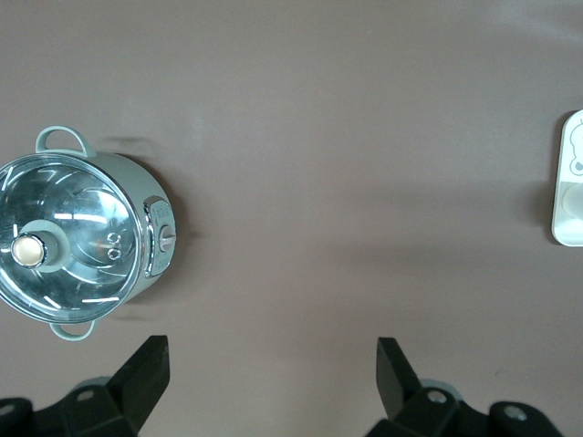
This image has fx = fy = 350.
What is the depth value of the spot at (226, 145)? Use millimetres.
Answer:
589mm.
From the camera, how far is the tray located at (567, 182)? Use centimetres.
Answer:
57.1cm.
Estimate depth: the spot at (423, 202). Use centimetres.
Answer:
58.9cm.
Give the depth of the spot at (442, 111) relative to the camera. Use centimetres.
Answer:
56.7cm.
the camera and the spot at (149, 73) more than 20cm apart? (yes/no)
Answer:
Yes.
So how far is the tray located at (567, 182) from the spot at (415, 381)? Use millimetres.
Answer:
627mm.
